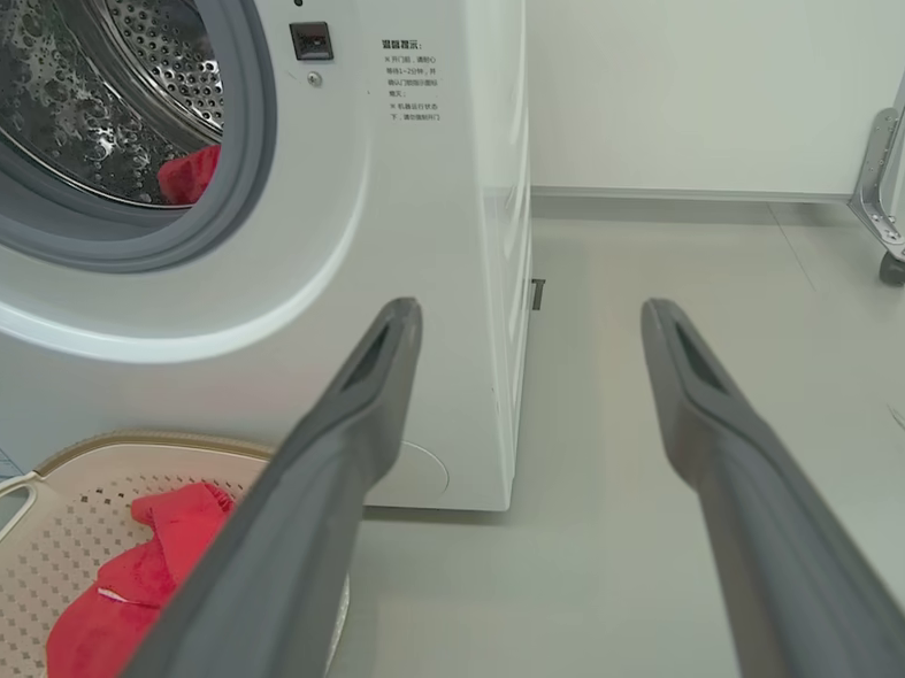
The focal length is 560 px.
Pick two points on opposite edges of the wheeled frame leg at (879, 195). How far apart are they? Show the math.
True span ≈ 25.4 cm
Edge pixels: (869, 134), (894, 284)
Apparent span = sqrt((894 - 869)^2 + (284 - 134)^2) = 152 px
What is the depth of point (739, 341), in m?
0.794
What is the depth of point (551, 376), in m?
0.760
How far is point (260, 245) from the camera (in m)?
0.411
